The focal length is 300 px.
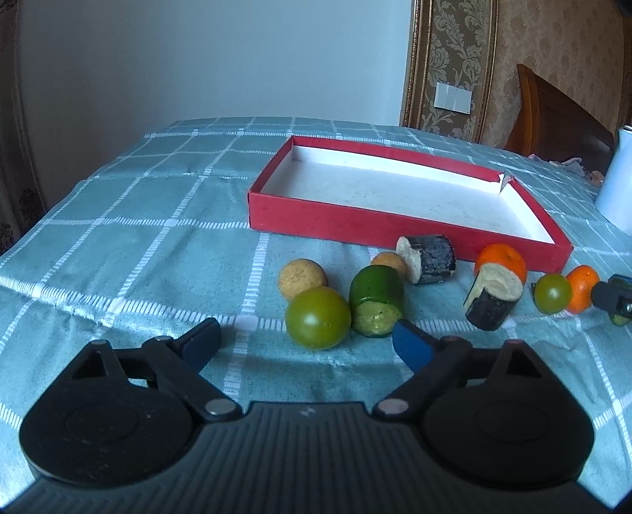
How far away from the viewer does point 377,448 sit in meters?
0.05

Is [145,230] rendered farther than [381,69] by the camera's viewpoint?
No

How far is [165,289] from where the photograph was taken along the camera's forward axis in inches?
7.14

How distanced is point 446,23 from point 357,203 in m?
0.88

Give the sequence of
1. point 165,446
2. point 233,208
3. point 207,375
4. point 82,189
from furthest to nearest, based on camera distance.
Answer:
1. point 82,189
2. point 233,208
3. point 207,375
4. point 165,446

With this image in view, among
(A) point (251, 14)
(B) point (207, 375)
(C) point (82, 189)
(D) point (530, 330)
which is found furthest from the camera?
(A) point (251, 14)

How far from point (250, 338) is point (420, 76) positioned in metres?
0.93

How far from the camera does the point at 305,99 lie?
32.04 inches

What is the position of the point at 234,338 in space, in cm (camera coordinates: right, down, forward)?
(-4.1, 4.9, 15.7)

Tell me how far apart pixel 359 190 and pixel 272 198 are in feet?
0.43

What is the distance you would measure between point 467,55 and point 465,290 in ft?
3.27

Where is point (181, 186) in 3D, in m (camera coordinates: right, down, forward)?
(-0.144, -0.072, 0.308)

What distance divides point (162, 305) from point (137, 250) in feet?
0.24

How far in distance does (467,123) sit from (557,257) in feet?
3.01

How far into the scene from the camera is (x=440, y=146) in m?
0.56

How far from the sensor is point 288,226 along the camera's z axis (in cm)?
23.4

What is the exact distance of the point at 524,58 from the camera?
2.741 feet

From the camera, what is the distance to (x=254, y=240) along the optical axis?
235 mm

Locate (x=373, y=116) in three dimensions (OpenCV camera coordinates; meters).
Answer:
(0.220, -0.444, 0.891)

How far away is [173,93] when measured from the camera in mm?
696

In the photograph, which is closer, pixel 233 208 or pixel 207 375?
pixel 207 375

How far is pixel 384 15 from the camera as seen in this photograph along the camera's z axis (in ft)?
2.25

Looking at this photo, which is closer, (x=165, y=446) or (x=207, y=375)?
(x=165, y=446)
